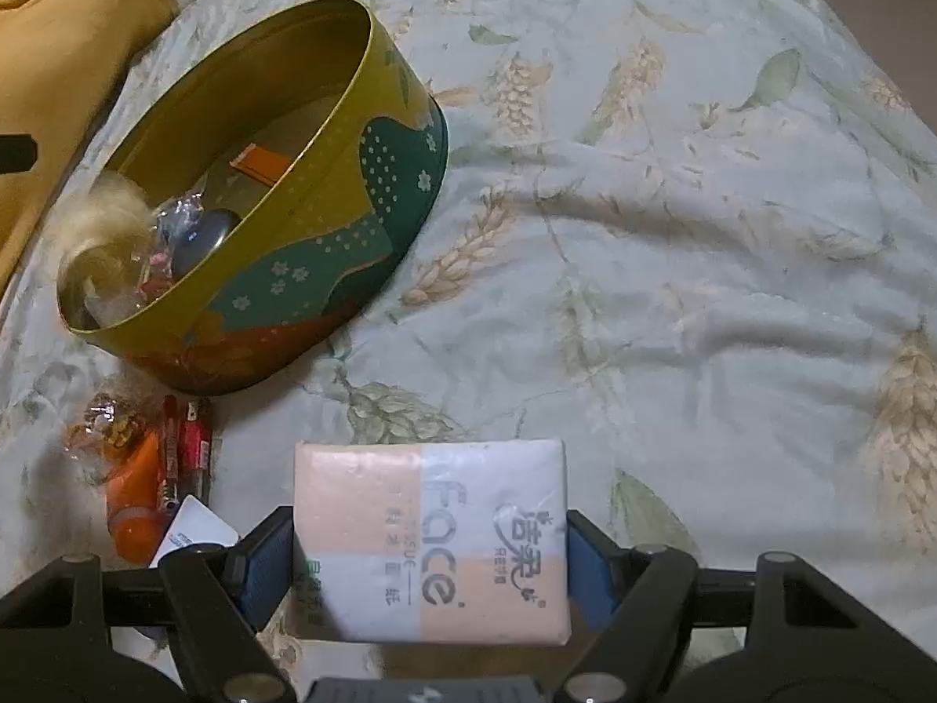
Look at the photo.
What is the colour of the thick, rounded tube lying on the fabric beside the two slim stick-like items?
Orange
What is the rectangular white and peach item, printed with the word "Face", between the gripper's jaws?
A pack of facial tissues
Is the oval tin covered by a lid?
No, it is open.
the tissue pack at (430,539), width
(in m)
0.061 m
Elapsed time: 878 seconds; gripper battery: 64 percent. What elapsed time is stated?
The stated elapsed time is 878 seconds.
